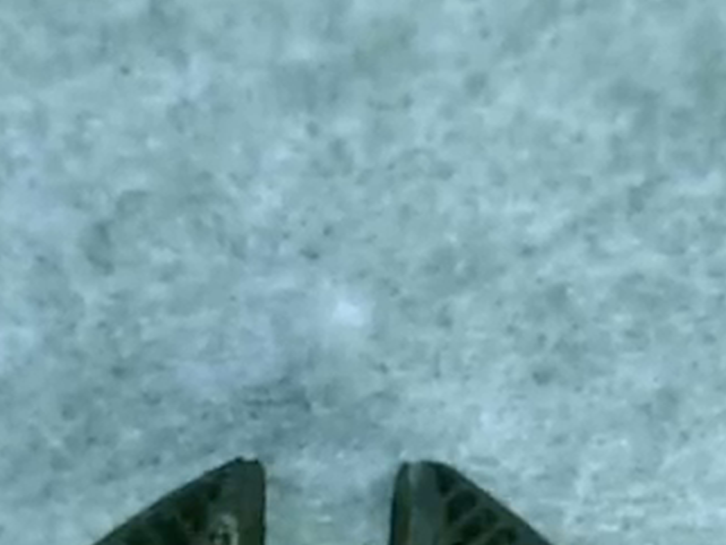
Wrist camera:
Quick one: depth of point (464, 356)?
0.115 meters.
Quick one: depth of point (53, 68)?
0.101 meters.
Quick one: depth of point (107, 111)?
0.103 meters.
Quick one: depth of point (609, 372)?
0.117 meters.
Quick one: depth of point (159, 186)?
0.106 meters.
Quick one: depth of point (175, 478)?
0.121 meters.
